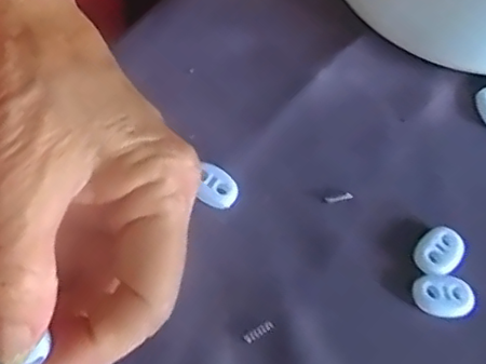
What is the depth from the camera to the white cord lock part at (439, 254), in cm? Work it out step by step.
Opposite edges: (413, 250), (465, 250)
Actual size across the line of sight ~ 2.1 cm
Size in pixels = 465 - 413 = 52 px
Focal length ~ 660 px
Distance = focal length * actual size / size in pixels = 660 * 2.1 / 52 = 26.7 cm
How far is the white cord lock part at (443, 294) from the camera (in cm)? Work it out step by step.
Opposite edges: (412, 296), (475, 296)
Actual size across the line of sight ~ 2.4 cm
Size in pixels = 475 - 412 = 63 px
Distance = focal length * actual size / size in pixels = 660 * 2.4 / 63 = 25.1 cm
